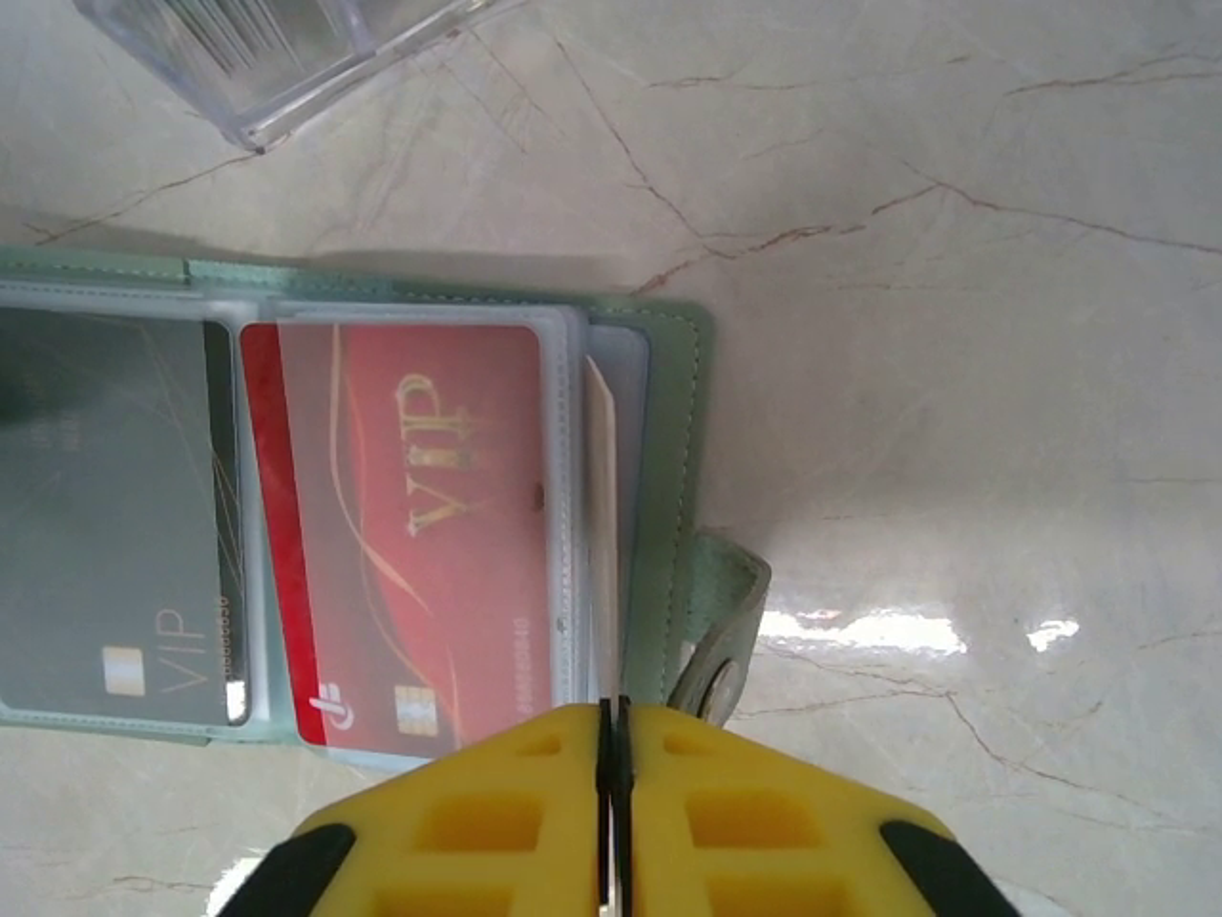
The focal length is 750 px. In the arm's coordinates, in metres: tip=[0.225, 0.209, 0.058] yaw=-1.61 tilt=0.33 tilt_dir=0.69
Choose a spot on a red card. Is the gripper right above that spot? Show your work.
Red card: at (396, 430)
Going straight down, the gripper lands at: (670, 595)
Gap right in the image ≈ -0.045 m
Gap up in the image ≈ 0.032 m
Image right, in the arm's axes = (cos(yaw), sin(yaw)) = (cos(-1.61), sin(-1.61)) = (-0.039, -0.999)
Image up, in the arm's axes = (-sin(yaw), cos(yaw)) = (0.999, -0.039)
Move = gap right × image right + gap up × image up = -0.045 × (-0.039, -0.999) + 0.032 × (0.999, -0.039) = (0.034, 0.044) m
Goal = tip + move = (0.225, 0.209) + (0.034, 0.044) = (0.259, 0.253) m
Length of the move = √(0.034² + 0.044²) = 0.056 m
Lined up (within 0.02 m)? 0.056 ≥ 0.02, so no
